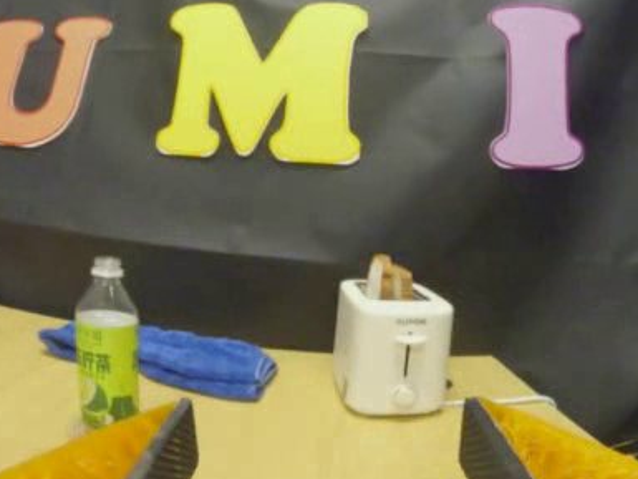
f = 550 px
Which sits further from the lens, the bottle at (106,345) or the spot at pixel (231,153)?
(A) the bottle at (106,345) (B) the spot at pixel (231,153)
(B)

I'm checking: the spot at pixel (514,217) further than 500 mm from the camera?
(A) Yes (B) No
(A)

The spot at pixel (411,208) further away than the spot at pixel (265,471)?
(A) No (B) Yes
(B)

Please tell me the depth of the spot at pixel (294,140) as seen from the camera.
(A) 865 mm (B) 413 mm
(A)

